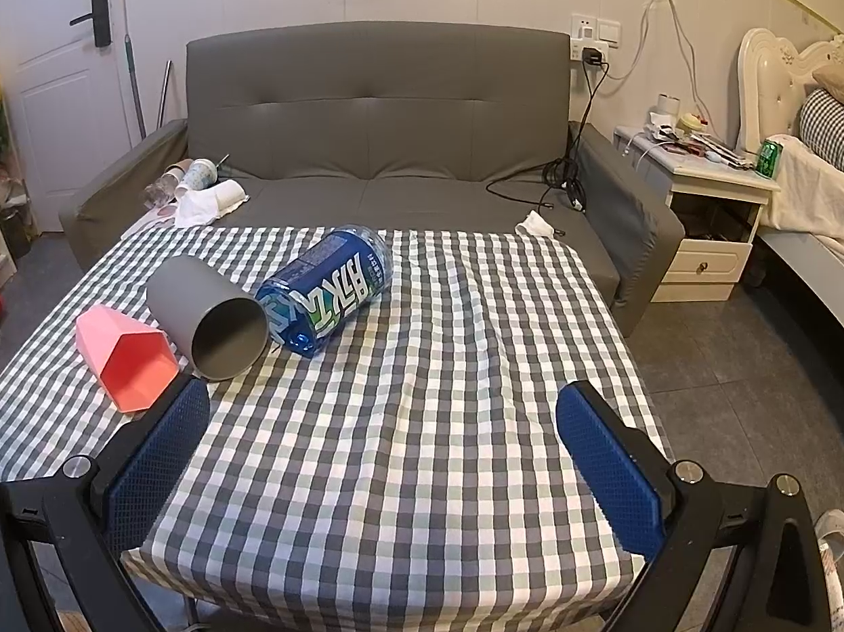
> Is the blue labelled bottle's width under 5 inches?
Yes
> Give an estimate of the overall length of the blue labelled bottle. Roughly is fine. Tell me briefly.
Estimated 5 inches.
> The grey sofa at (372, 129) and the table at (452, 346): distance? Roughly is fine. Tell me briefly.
37 inches or so.
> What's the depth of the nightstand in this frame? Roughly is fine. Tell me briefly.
About 45 inches from the camera.
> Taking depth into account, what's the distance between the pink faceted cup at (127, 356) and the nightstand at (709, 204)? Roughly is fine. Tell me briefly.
I get 64 inches.
